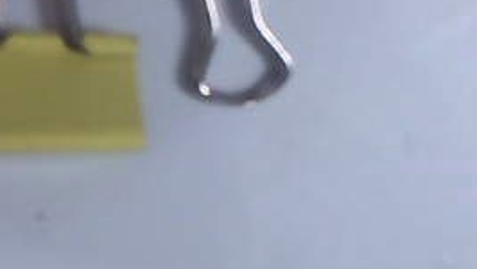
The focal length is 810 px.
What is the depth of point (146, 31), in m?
0.111
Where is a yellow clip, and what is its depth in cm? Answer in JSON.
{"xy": [24, 94], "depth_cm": 10.1}
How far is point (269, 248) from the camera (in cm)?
12.6
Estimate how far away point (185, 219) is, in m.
0.120
